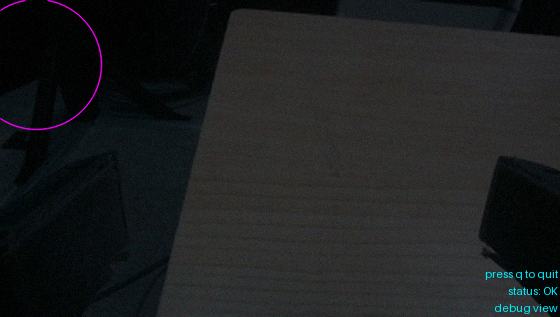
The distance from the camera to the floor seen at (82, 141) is one thousand two hundred eight millimetres.
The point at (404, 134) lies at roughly two hundred sixty-one millimetres from the camera.
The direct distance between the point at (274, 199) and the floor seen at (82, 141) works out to one thousand two hundred ten millimetres.
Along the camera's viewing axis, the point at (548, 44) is four hundred eighty-eight millimetres out.
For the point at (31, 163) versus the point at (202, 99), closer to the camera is the point at (31, 163).
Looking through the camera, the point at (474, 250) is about one hundred eighty millimetres away.
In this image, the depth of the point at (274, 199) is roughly one hundred ninety-six millimetres.
